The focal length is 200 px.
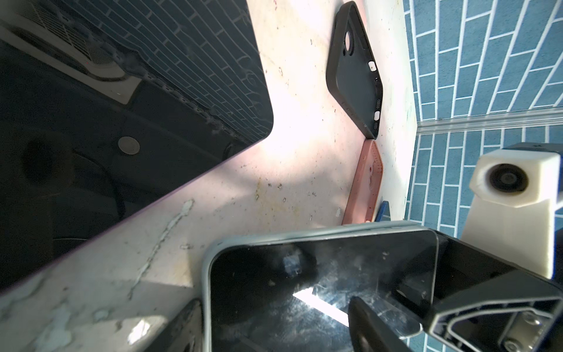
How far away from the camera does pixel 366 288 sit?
11.8cm

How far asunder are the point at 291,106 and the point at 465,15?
0.528 metres

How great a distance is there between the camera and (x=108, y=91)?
0.062 metres

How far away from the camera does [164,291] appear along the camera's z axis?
8.4 cm

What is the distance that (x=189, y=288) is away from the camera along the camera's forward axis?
0.093m

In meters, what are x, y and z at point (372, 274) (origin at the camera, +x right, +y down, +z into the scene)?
(0.059, 0.046, 0.118)

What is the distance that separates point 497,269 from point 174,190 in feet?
0.636

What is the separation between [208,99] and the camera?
0.281 ft

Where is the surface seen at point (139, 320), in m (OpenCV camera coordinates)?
(-0.053, 0.047, 0.078)

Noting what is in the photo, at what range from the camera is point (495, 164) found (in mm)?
122

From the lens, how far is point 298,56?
140 millimetres

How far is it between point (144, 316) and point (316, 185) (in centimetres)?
14.2

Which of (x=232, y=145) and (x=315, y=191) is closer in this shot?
(x=232, y=145)

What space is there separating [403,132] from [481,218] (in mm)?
425

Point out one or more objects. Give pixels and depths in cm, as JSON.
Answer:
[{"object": "pink case", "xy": [368, 182], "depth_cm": 29.4}, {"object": "grey-blue phone case", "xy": [208, 289], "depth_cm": 8.8}]

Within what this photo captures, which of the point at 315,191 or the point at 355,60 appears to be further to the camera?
the point at 355,60

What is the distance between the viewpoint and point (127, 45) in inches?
2.51

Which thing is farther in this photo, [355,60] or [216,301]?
[355,60]
